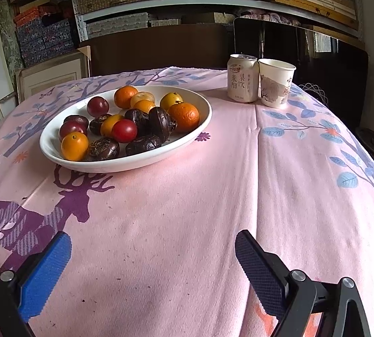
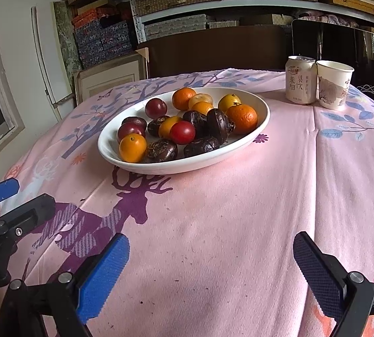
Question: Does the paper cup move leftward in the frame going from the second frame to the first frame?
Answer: Yes.

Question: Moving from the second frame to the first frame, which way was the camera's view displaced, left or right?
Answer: Right.

